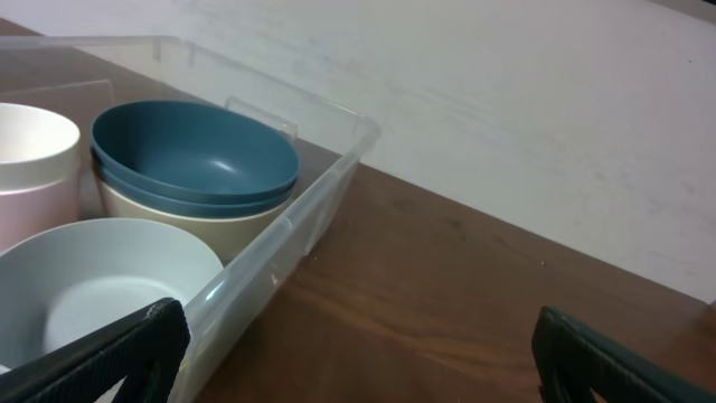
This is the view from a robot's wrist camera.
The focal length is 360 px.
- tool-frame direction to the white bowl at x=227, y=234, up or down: down
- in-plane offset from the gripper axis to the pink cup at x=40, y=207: 19.3 cm left; 2.5 cm down
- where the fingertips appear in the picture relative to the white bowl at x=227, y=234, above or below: below
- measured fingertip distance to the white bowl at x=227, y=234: 21.0 cm
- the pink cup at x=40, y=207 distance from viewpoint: 22.0 cm
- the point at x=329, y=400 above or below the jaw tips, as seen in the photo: below
